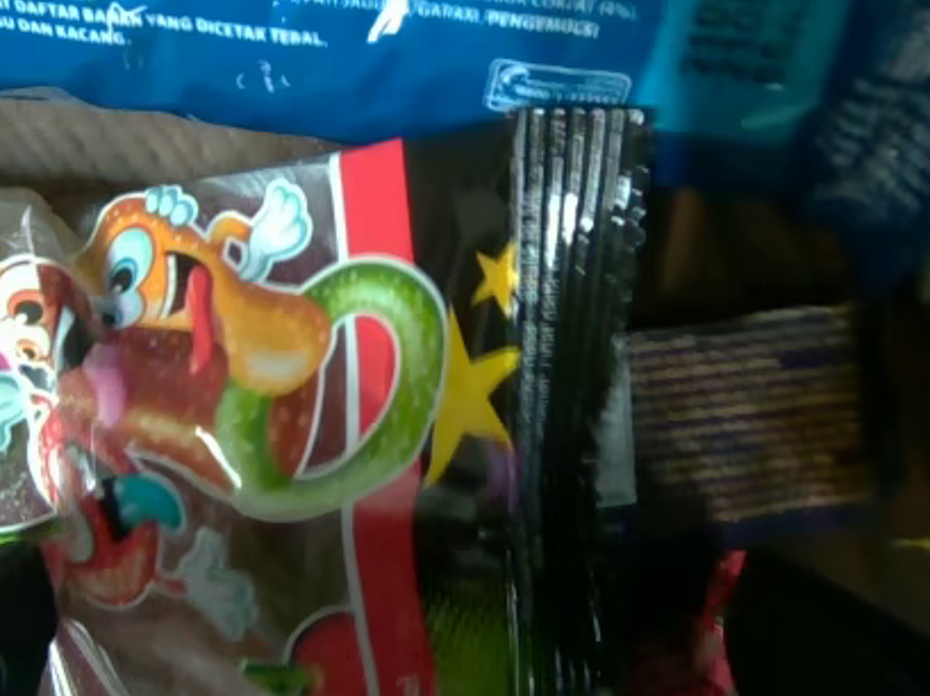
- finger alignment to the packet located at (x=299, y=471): left: 8 mm, then up: 24 mm
